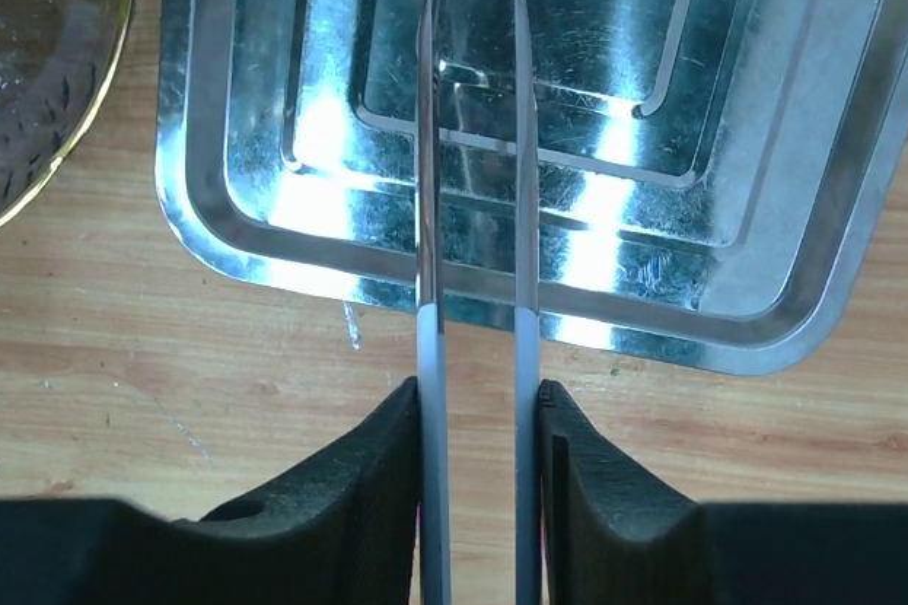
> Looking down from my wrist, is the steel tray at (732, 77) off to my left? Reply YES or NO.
NO
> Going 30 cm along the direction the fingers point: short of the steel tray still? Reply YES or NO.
NO
